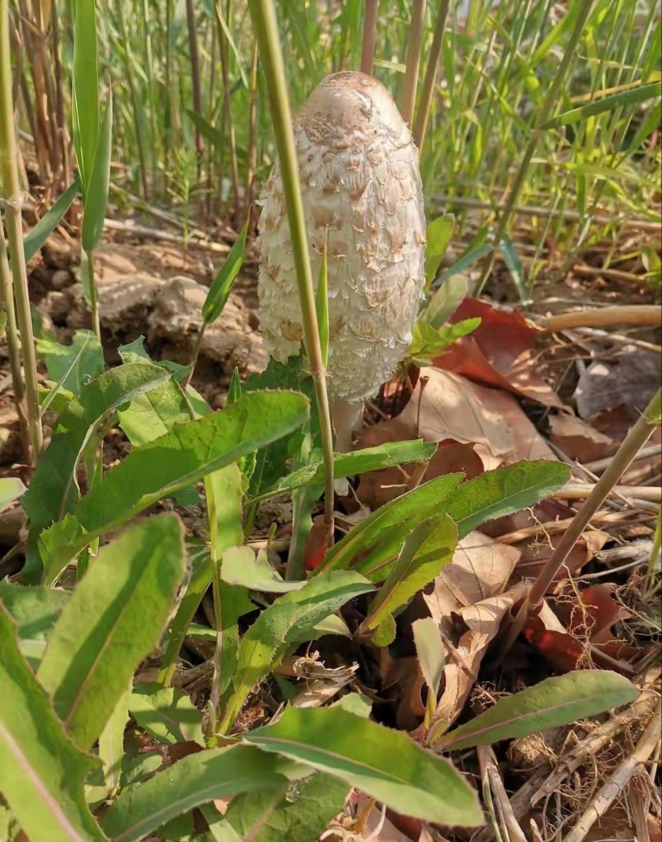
Measured across, the mushroom cap comes to fifty-three millimetres.
distance from the dry brown leaf at pixel (472, 649) to the broad green leaf at pixel (182, 462) is roughly one hundred thirteen millimetres
The maximum extent of the mushroom cap is roughly one hundred five millimetres.
The broad green leaf at pixel (182, 462) is at a depth of two hundred ninety-seven millimetres.
